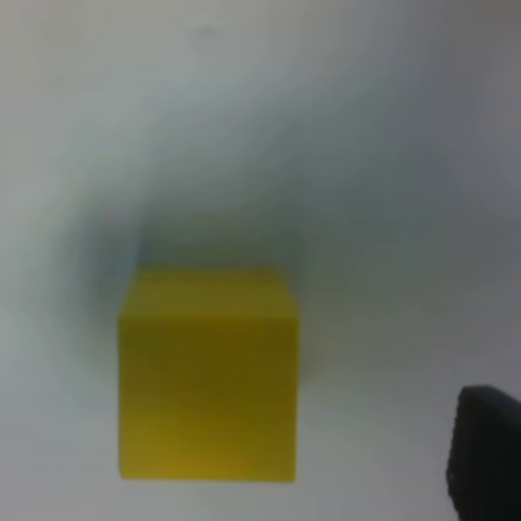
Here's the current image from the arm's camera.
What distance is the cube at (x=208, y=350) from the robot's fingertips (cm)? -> 2.8
